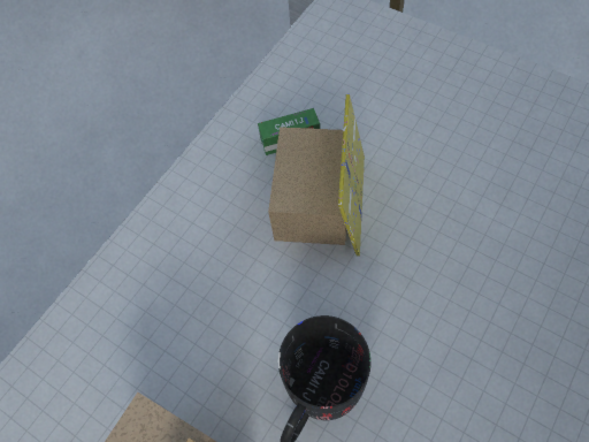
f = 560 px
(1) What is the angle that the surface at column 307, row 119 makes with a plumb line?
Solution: 89 degrees
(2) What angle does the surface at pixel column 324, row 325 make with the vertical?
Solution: 1 degree
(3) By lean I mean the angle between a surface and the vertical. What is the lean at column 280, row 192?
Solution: 90 degrees
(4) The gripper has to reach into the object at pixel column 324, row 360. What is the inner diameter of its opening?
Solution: 0.087 meters
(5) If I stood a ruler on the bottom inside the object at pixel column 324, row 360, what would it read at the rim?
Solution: 0.097 meters
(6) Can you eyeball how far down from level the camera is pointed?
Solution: 62 degrees
